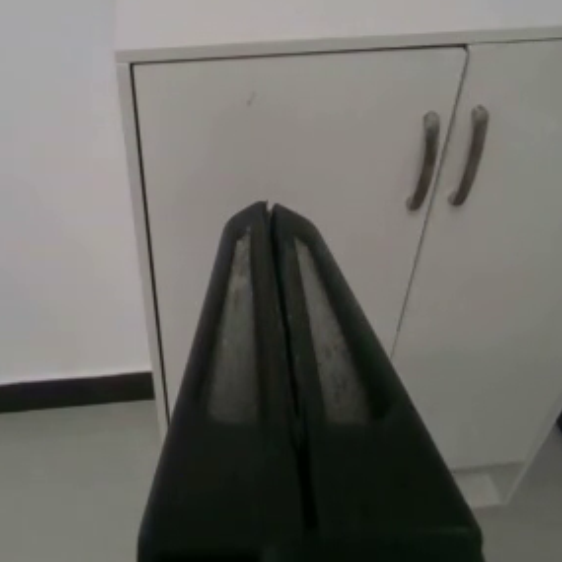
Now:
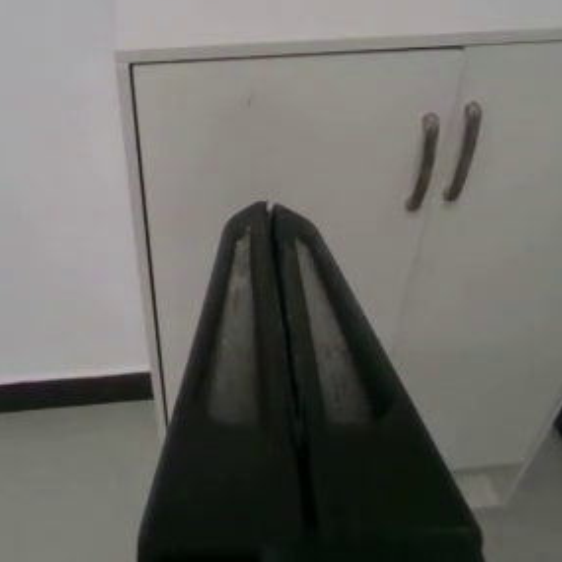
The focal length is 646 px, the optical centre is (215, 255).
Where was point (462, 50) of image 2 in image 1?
[463, 49]
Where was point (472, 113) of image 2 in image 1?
[479, 117]
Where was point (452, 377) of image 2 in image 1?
[454, 376]
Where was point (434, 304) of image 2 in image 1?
[436, 303]
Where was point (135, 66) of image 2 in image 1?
[135, 65]
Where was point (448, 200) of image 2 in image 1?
[454, 204]
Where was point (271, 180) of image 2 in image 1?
[270, 180]
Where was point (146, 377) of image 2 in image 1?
[148, 377]
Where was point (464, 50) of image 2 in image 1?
[465, 49]
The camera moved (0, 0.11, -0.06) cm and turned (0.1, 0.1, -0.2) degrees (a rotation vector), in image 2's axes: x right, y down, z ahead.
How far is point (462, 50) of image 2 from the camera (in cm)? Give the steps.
In image 1: (463, 49)
Lens distortion: small
Corrected for the turn = (463, 49) rotated by (-0.1, -0.1, 0.2) degrees = (462, 51)
Disparity in y = 51 − 50 = 1 px, too small to triangulate
Estimated depth ≈ 53.4 cm
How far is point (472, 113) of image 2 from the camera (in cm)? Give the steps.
In image 1: (479, 117)
Lens distortion: small
Corrected for the turn = (479, 117) rotated by (-0.1, -0.1, 0.2) degrees = (478, 119)
Disparity in x = 478 − 472 = 6 px, too small to triangulate
Estimated depth ≈ 57.3 cm
